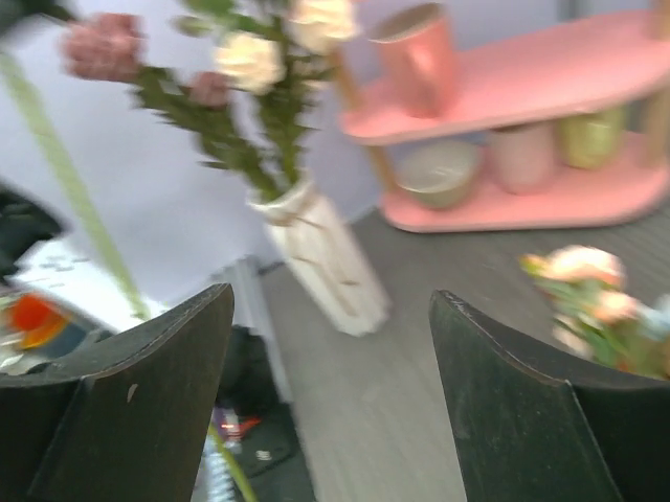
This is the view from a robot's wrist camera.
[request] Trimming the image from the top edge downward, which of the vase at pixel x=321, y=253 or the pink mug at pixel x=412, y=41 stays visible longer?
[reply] The vase
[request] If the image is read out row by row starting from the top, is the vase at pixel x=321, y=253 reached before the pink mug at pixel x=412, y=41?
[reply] No
